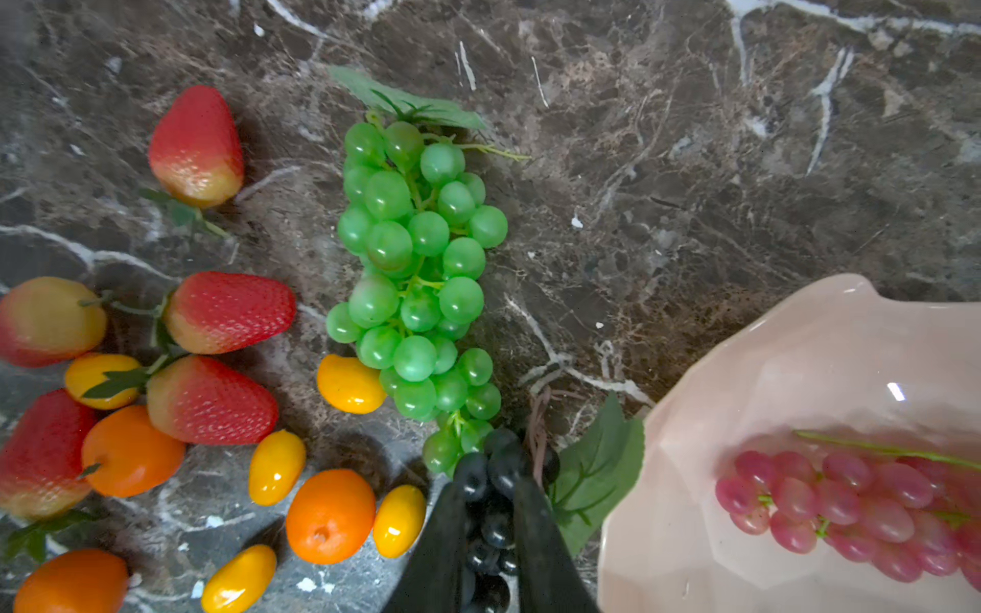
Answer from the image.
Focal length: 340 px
the fruit bowl at pixel (769,372) forward separation from the jaw tips along the gripper's pointing direction: 80 mm
end effector lateral offset to the fruit bowl at pixel (769,372): 146 mm to the right
